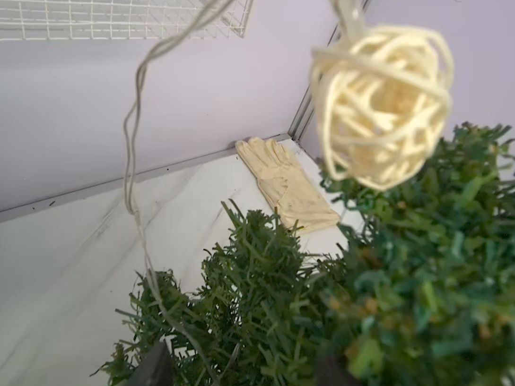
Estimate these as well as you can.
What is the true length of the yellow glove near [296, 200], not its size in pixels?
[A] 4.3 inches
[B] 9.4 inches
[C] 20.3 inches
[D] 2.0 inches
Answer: B
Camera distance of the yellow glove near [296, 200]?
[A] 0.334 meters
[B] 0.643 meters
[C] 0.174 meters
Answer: B
